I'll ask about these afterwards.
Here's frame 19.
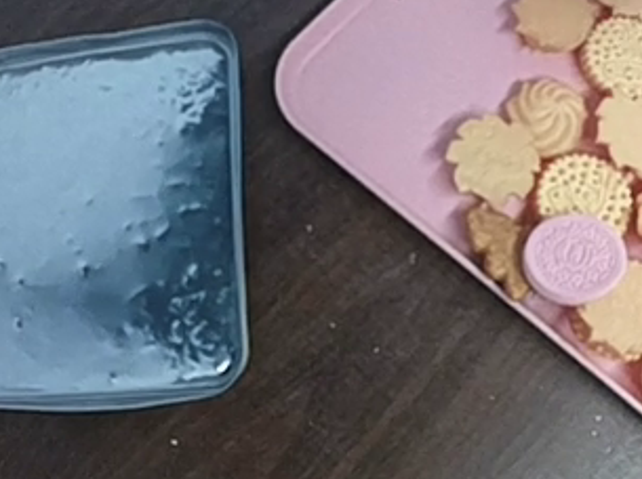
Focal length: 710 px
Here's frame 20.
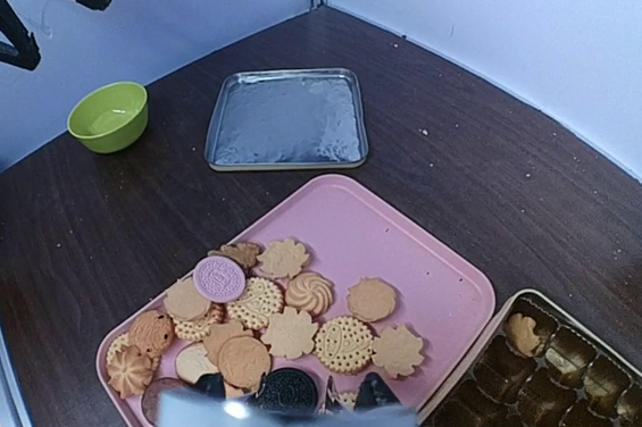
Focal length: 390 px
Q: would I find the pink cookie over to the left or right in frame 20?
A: Left
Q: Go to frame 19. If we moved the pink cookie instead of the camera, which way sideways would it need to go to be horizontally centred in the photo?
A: Left
